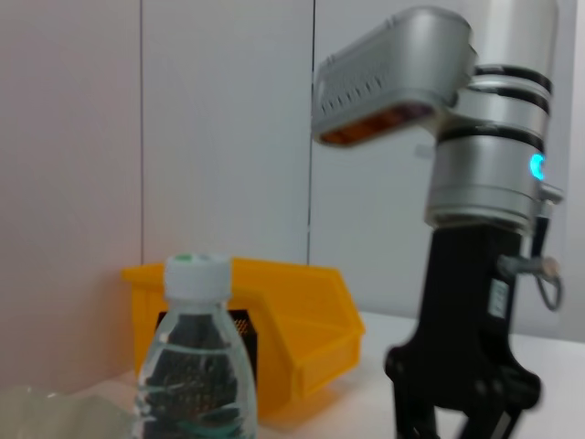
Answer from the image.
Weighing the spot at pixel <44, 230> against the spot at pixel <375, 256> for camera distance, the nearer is the spot at pixel <44, 230>.
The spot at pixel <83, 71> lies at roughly 55 cm from the camera.
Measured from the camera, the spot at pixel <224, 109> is 76 cm away.
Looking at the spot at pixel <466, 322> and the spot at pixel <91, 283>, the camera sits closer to the spot at pixel <466, 322>.
